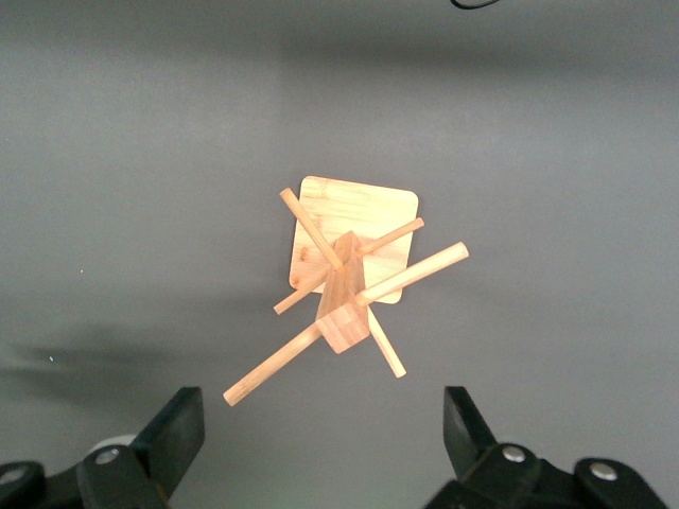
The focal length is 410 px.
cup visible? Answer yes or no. No.
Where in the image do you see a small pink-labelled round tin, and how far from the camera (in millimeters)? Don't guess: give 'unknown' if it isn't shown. unknown
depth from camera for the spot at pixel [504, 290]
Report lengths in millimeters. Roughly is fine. ~600 mm.
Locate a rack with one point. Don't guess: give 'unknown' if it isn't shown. [344, 285]
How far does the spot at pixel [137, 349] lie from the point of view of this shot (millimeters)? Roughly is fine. ~623 mm.
